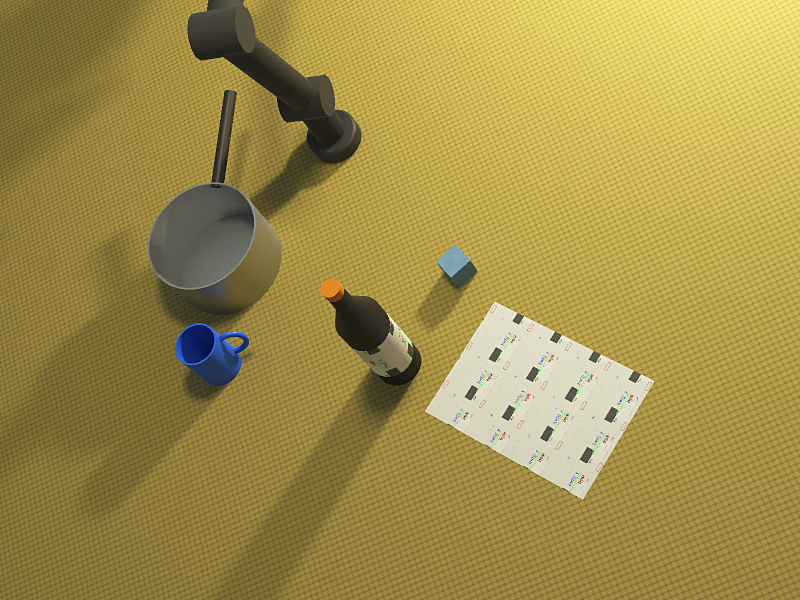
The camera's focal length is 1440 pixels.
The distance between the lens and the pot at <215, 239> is 2.53 m.
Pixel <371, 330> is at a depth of 2.13 m.
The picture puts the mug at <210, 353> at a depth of 2.33 m.
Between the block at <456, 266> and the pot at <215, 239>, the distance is 0.48 m.
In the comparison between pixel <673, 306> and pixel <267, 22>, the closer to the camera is pixel <673, 306>.
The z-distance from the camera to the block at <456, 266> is 2.30 m.
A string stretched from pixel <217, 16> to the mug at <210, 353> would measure 0.56 m.
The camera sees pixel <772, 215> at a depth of 2.20 m.
